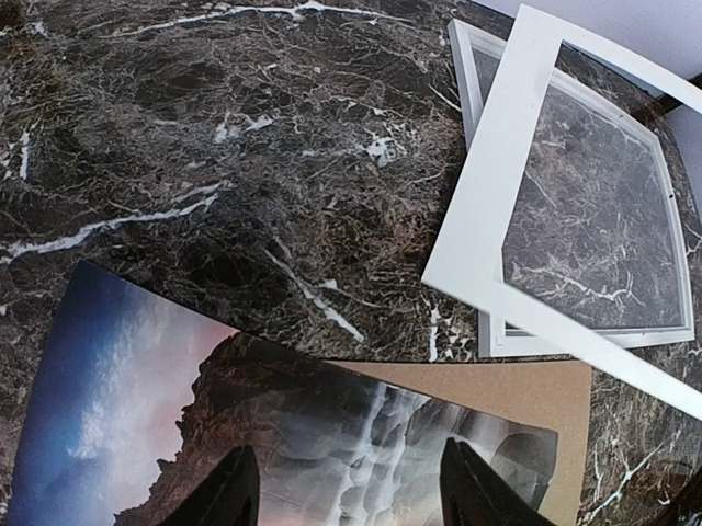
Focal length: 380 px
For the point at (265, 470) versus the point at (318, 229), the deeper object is the point at (318, 229).
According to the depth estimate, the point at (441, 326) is 26.0 cm from the camera.
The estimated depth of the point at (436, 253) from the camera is 26.3 cm.
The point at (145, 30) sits 23.7 cm from the camera.
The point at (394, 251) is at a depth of 26.0 cm.
